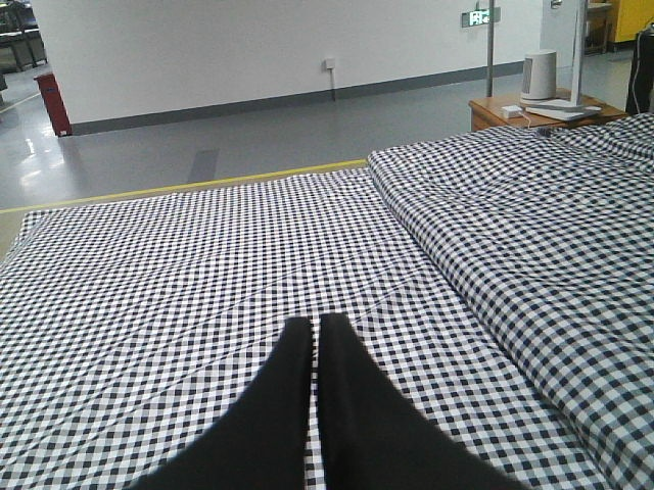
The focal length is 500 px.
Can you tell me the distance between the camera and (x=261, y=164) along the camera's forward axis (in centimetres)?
333.8

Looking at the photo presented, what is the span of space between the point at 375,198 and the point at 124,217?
2.304 ft

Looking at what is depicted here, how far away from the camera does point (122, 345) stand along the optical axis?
34.51 inches

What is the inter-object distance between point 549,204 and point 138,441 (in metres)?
0.834

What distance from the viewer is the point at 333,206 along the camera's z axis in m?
1.313

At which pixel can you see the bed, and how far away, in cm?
[152, 265], 113.5 cm

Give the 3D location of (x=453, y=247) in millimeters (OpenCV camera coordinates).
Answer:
(254, 44, 939)

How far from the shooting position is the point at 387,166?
1.385 metres

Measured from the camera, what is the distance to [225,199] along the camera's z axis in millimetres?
1456

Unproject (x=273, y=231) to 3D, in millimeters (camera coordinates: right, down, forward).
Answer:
(-103, 17, 1226)

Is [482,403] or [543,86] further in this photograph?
[543,86]

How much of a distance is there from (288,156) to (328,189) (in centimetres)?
205.8

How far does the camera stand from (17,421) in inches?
29.17

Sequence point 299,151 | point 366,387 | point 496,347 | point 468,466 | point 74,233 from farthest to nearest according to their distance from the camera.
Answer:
point 299,151 → point 74,233 → point 496,347 → point 366,387 → point 468,466

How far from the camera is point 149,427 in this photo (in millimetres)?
701

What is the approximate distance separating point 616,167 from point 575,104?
81.0cm

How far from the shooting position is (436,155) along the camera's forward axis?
137.5 centimetres

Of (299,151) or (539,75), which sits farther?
(299,151)
